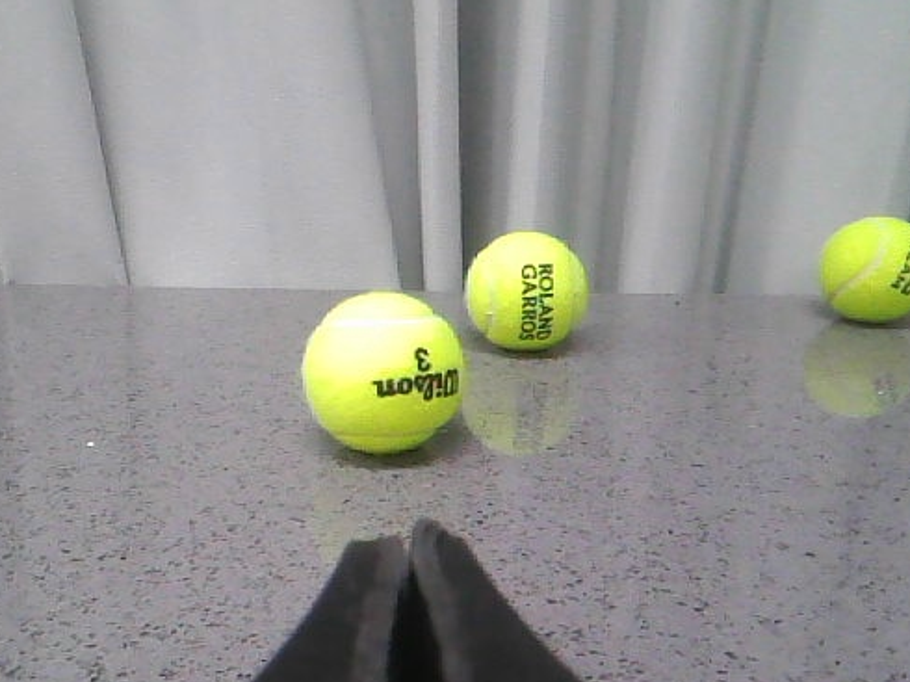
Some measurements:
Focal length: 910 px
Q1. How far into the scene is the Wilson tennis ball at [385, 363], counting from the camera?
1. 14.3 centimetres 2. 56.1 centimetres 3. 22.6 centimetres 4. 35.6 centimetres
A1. 4

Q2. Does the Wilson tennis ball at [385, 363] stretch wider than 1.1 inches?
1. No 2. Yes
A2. 2

